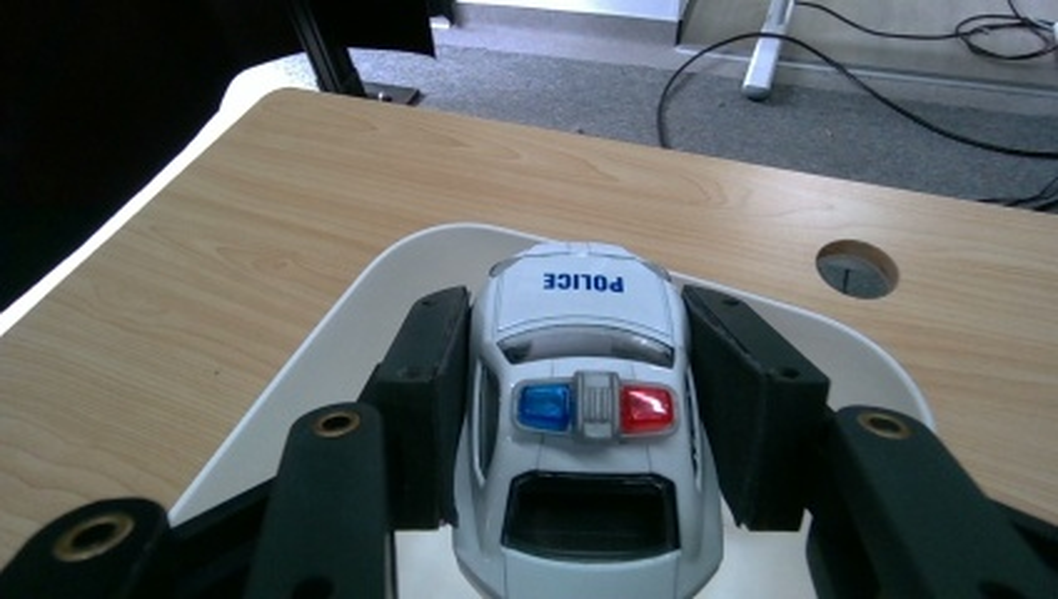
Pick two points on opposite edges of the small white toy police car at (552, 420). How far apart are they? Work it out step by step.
Physical span ≈ 3.7 cm
Edges: (465, 420), (699, 420)
Span in pixels = 699 - 465 = 234 px
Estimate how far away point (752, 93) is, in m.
1.457
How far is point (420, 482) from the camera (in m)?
0.075
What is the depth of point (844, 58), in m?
1.540
